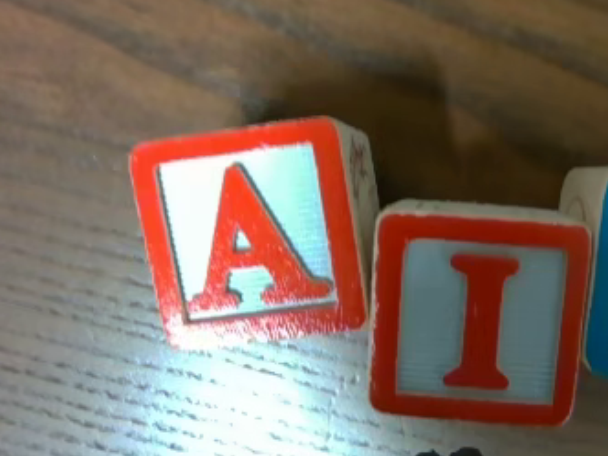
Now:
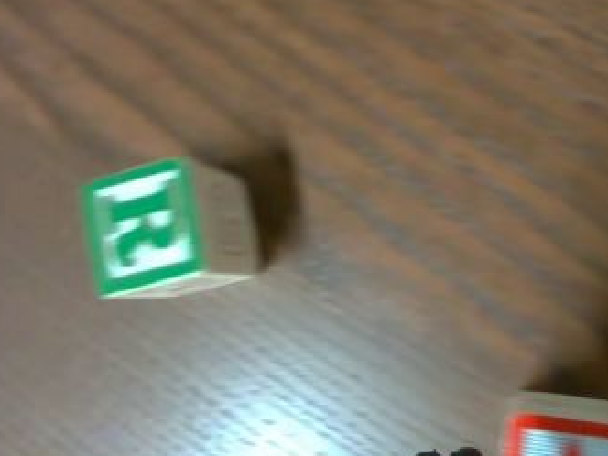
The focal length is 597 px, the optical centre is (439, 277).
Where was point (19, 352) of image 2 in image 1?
out of view
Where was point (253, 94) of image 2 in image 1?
out of view
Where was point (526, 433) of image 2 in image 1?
[164, 168]
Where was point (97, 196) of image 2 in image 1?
out of view
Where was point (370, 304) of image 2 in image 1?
out of view
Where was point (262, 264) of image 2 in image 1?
out of view
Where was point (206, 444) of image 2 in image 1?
out of view
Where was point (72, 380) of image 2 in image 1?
out of view
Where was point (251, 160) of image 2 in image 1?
out of view
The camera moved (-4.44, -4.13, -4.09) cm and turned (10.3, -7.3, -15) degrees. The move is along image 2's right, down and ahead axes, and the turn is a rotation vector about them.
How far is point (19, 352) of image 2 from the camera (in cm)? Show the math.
Same point in image 1: out of view, so can't triangulate
Depth by eye ≈ 18.3 cm
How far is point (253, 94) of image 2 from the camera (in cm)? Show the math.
Same point in image 1: out of view, so can't triangulate
Depth by eye ≈ 17.4 cm
